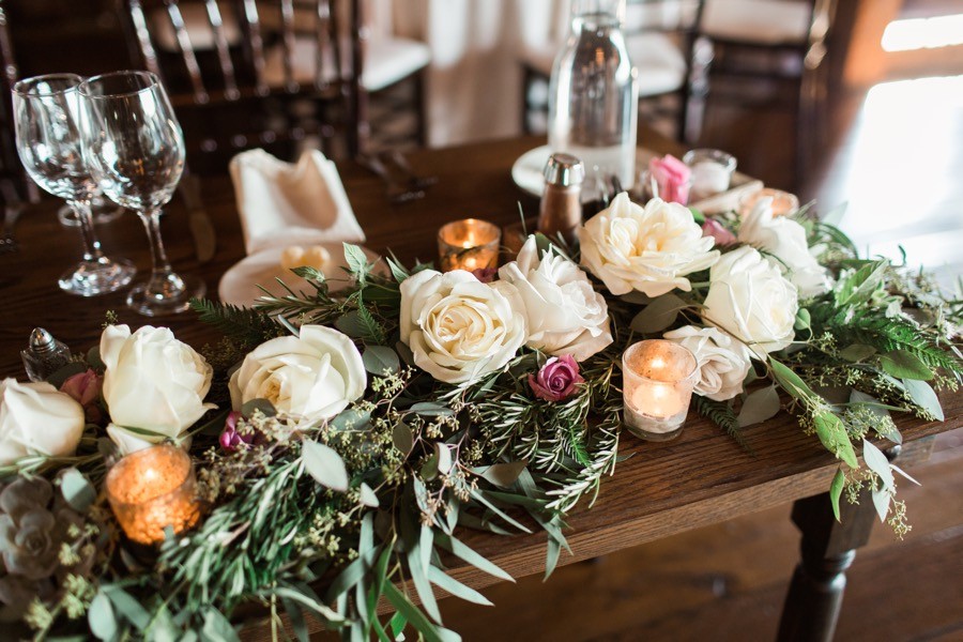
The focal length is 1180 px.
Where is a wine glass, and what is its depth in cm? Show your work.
Position in the image: (140, 172)
Edges: (117, 72), (168, 314)
Size in the image = √((168 - 117)² + (314 - 72)²) = 247 px
Actual size ≈ 19.9 cm
Depth = focal length × actual size / size in the image = 1180 × 19.9 / 247 = 95.1 cm
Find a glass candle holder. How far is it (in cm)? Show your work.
Position in the image: (657, 387)
Edges: (653, 440), (661, 339)
Size in the image = √((661 - 653)² + (440 - 339)²) = 101 px
Actual size ≈ 7.1 cm
Depth = focal length × actual size / size in the image = 1180 × 7.1 / 101 = 83.0 cm
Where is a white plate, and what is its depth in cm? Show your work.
Position in the image: (271, 271)
Edges: (217, 286), (380, 258)
Size in the image = √((380 - 217)² + (286 - 258)²) = 165 px
Actual size ≈ 14.0 cm
Depth = focal length × actual size / size in the image = 1180 × 14.0 / 165 = 100.1 cm
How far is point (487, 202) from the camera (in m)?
1.161
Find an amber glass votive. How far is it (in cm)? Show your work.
Position in the image: (153, 492)
Edges: (139, 543), (167, 444)
Size in the image = √((167 - 139)² + (543 - 444)²) = 103 px
Actual size ≈ 6.2 cm
Depth = focal length × actual size / size in the image = 1180 × 6.2 / 103 = 71.0 cm
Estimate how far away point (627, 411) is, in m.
0.833
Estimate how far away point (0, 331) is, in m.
0.971
